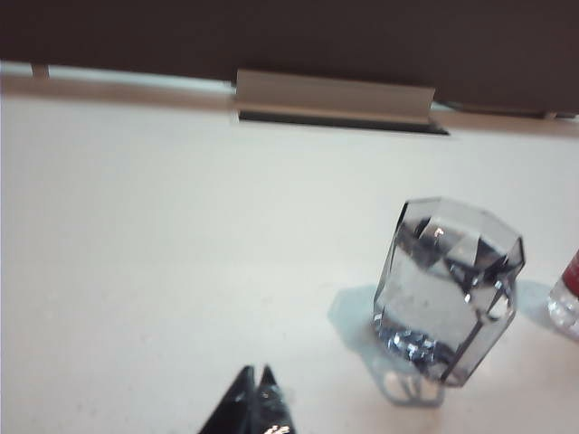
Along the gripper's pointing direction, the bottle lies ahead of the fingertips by 8 inches.
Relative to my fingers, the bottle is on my right.
